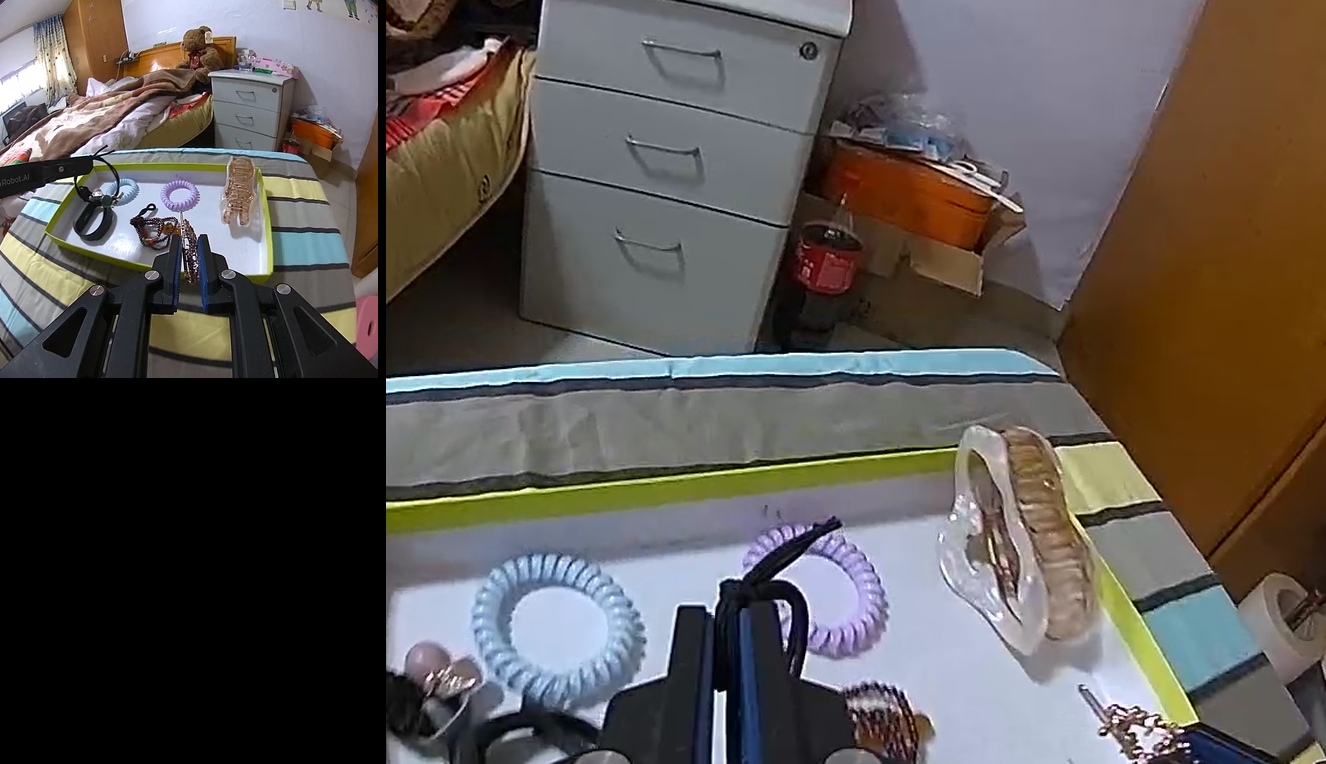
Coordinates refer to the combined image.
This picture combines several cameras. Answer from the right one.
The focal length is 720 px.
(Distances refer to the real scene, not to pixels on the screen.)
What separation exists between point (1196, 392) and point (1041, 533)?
32.25 inches

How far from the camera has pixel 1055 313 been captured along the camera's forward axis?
61.35 inches

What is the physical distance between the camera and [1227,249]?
3.103 feet

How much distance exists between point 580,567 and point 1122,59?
1.38 meters

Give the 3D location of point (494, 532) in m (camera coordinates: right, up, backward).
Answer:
(-0.116, -0.048, -0.208)

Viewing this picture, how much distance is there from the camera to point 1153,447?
1.04 meters

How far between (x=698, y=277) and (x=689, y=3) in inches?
15.92

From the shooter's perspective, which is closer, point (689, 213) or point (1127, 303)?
point (689, 213)

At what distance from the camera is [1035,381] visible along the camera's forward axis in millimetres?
427

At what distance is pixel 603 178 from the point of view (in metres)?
0.93

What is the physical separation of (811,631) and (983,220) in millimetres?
1073

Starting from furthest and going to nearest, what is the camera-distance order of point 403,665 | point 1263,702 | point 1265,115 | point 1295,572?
point 1265,115 → point 1295,572 → point 1263,702 → point 403,665

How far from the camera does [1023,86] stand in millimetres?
1285

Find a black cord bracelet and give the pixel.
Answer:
(755, 585)

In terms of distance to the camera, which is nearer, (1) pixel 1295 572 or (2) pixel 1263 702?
(2) pixel 1263 702

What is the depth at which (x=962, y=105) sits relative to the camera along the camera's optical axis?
1.31 metres

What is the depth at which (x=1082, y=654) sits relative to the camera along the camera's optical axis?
27.5 centimetres

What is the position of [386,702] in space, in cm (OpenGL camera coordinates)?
(-12.5, -8.7, -15.0)
